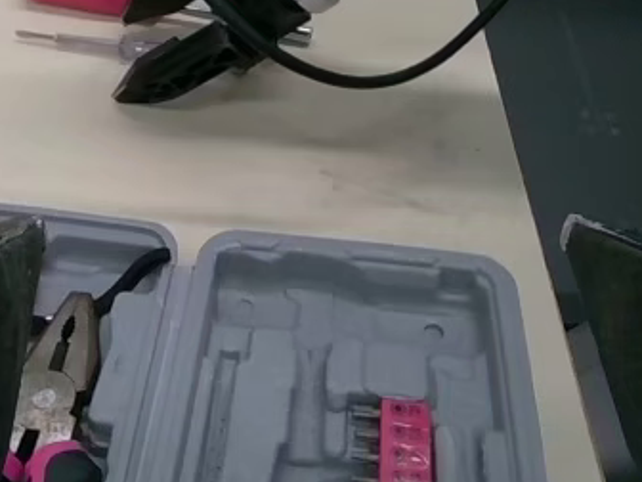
> How far away from the viewer does the spot at [346, 142] sit?
A: 1197 mm B: 357 mm C: 654 mm
B
> distance camera the spot at [251, 129]
A: 167 mm B: 358 mm
B
> I need the actual distance from the spot at [279, 247] to the spot at [367, 102], not the on-screen one.
A: 243 mm B: 118 mm
B
> Seen from the camera, which is farther off, the spot at [279, 247] or the spot at [367, 102]?
A: the spot at [367, 102] B: the spot at [279, 247]
A
> Camera distance of the spot at [388, 175]?
A: 812 mm B: 347 mm C: 531 mm D: 1243 mm
B
> How far back from the lens is the spot at [107, 471]?
A: 239 mm B: 1117 mm C: 516 mm
A
